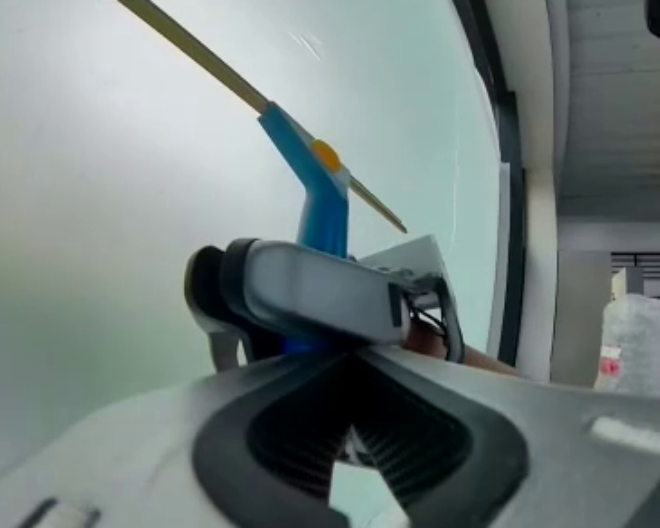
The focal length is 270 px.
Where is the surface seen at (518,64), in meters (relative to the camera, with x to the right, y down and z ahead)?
(1.018, -1.033, 1.014)

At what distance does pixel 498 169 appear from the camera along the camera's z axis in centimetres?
114.3

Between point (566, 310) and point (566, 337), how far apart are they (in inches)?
7.52

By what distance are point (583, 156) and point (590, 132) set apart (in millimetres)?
352

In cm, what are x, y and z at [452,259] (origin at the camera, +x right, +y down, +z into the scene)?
(25.1, -0.3, 53.1)

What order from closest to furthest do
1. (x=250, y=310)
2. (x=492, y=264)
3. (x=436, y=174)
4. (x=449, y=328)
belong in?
(x=250, y=310) → (x=449, y=328) → (x=436, y=174) → (x=492, y=264)

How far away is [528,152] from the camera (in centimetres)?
167.8

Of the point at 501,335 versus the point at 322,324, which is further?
the point at 501,335

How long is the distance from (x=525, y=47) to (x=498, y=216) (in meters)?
0.909

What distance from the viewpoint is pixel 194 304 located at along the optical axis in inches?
3.57

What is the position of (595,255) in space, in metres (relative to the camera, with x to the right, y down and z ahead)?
(1.884, 0.035, 1.470)

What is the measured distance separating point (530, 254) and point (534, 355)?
745mm

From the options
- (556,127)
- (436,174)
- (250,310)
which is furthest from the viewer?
(556,127)

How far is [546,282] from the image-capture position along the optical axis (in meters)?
1.676

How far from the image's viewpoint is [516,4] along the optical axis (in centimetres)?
70.9

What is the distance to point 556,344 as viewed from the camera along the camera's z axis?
1577 millimetres

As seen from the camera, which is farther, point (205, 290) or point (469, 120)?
point (469, 120)

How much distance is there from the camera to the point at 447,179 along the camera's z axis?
1.571 ft

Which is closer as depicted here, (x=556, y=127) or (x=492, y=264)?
(x=492, y=264)

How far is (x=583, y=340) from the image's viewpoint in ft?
4.795

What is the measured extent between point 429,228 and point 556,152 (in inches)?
89.45

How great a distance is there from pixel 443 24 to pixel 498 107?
109.5 centimetres

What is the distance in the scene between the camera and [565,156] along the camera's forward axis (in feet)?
5.583
